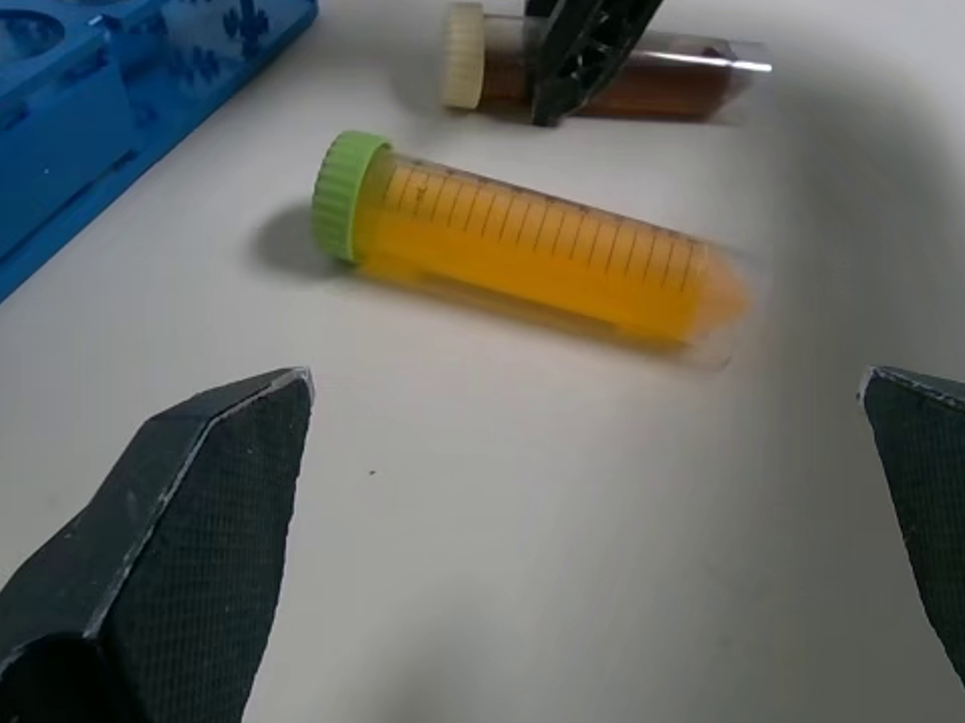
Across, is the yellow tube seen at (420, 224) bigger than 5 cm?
No
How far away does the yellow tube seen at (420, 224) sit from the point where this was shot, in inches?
Estimated at 7.9 in.
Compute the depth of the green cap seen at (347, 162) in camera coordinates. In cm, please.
About 19.6 cm.
